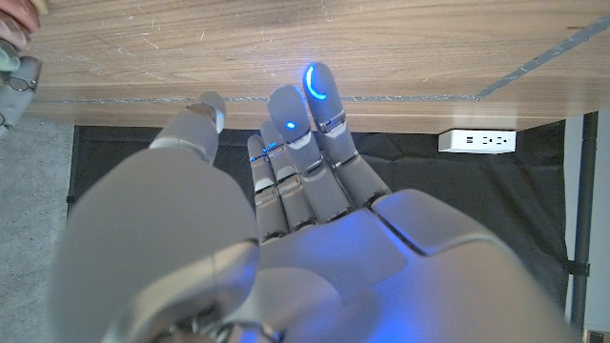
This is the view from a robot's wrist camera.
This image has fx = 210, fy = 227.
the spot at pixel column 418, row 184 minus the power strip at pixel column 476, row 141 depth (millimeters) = 79
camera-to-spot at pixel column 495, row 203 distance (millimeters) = 550
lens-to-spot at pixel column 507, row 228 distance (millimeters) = 542
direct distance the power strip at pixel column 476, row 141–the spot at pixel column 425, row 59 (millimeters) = 387
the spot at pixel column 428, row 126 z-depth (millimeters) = 510
